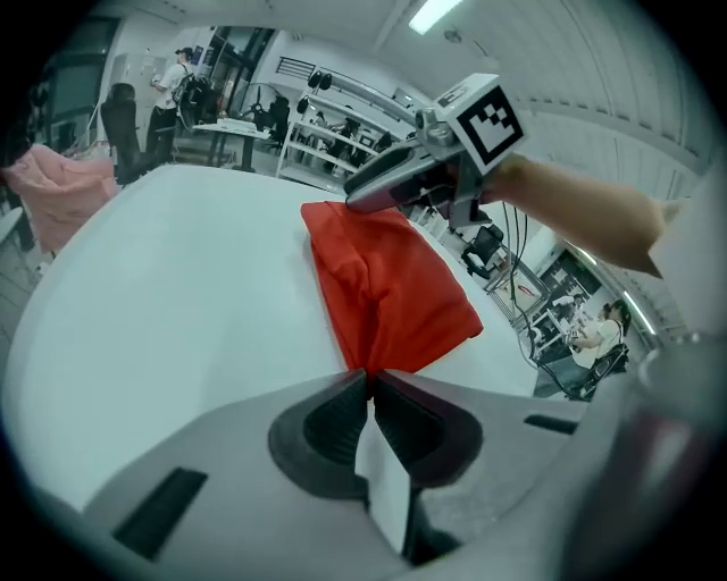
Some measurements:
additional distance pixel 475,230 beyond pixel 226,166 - 291 cm
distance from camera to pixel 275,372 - 10 cm
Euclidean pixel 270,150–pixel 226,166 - 111 cm
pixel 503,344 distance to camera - 28 cm
